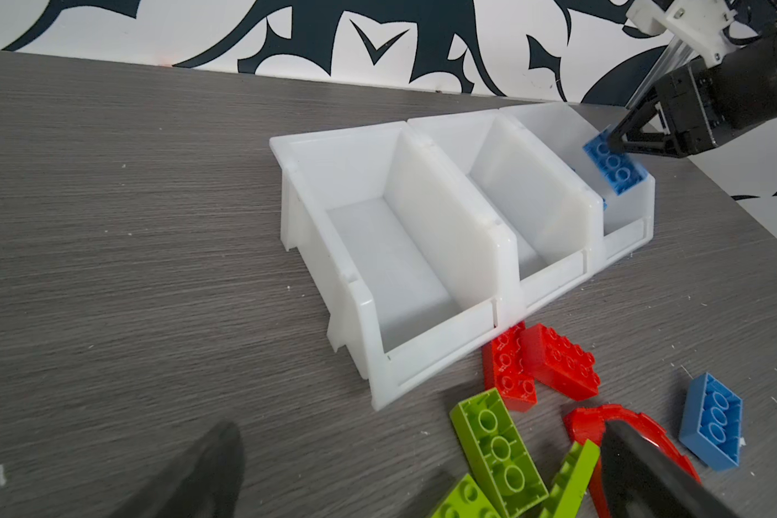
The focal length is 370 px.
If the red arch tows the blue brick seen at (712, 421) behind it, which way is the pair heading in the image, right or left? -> left
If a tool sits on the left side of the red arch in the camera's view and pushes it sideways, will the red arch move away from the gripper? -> yes
